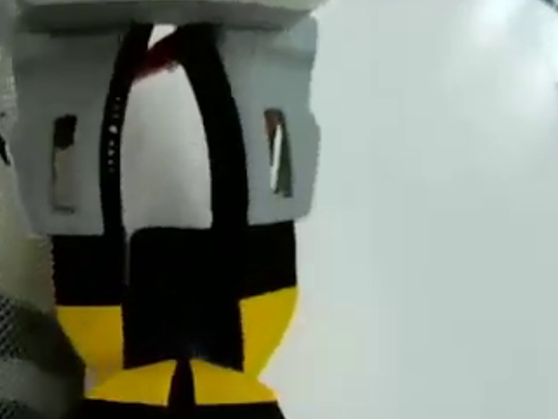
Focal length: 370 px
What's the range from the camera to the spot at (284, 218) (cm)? 11.1
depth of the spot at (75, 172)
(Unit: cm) 8.4
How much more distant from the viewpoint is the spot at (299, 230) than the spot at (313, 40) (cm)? 7.9
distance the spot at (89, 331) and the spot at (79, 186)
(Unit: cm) 4.5
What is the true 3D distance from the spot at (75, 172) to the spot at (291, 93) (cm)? 6.3
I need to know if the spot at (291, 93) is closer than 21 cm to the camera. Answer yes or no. yes
